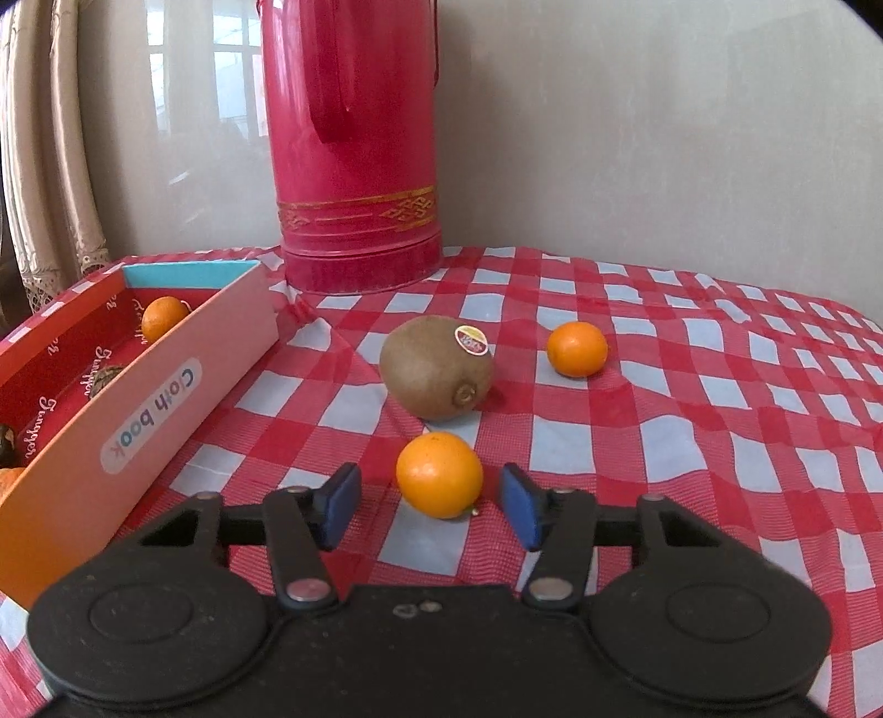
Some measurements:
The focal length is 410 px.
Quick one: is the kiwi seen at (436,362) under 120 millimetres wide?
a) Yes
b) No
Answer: a)
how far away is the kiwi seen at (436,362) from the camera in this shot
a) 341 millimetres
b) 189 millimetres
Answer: b)
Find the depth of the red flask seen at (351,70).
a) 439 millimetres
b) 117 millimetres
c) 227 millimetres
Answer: c)
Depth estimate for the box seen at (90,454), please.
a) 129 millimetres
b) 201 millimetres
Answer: a)
